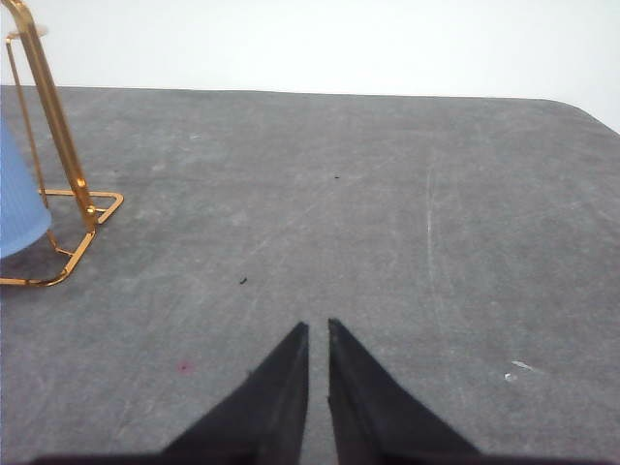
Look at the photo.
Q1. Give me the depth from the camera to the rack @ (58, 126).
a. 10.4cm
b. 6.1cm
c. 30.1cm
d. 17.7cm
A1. c.

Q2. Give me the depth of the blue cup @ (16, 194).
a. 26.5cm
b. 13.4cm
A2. a.

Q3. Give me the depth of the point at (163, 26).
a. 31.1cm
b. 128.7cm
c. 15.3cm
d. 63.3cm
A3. d.

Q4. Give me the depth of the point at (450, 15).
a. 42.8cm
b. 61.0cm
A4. b.

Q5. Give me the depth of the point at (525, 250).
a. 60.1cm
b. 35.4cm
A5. b.

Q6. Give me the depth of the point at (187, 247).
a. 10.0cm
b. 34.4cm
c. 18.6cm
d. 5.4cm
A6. b.

